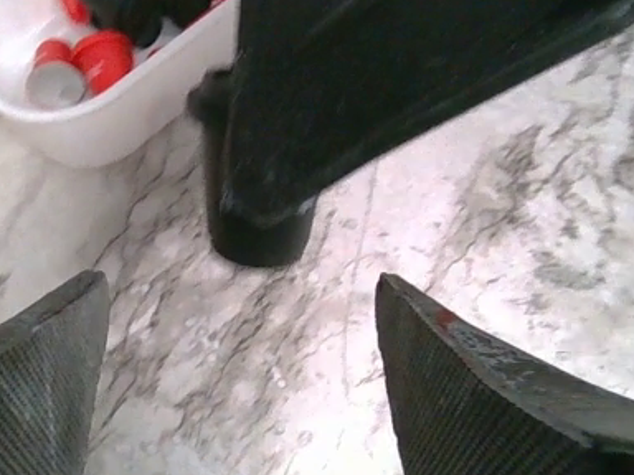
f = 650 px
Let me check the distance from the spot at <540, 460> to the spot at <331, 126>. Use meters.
0.058 m.
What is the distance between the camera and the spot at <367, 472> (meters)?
0.286 m.
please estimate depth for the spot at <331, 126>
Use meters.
0.104 m.
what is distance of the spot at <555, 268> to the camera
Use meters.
0.333 m.
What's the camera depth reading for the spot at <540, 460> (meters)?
0.067 m.
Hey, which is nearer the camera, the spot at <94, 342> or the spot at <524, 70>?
The spot at <524, 70>.
